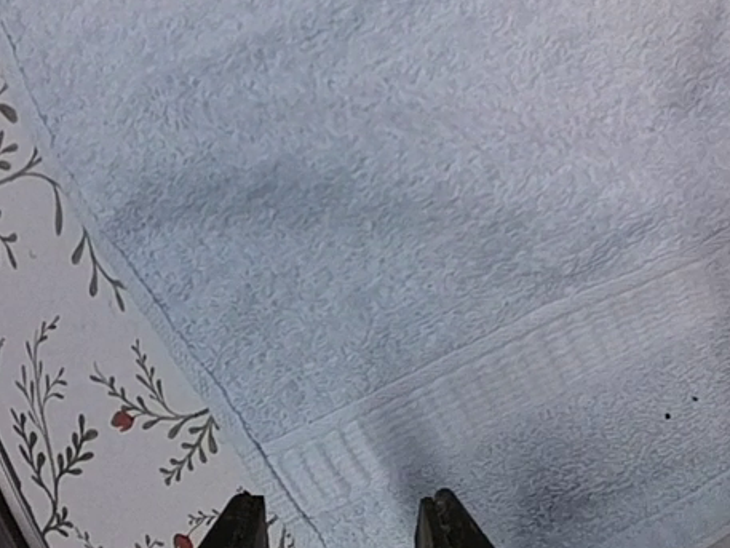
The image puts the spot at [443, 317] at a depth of 12.9 cm.
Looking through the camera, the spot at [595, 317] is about 12.4 cm away.
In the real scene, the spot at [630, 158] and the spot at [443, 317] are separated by 5.9 cm, point to point.
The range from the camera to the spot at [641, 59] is 11.5 cm.
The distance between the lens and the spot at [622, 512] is 13.0 cm.
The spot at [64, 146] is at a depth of 13.6 cm.
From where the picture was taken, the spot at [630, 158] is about 11.8 cm away.
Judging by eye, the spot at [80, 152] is 13.5 cm from the camera.
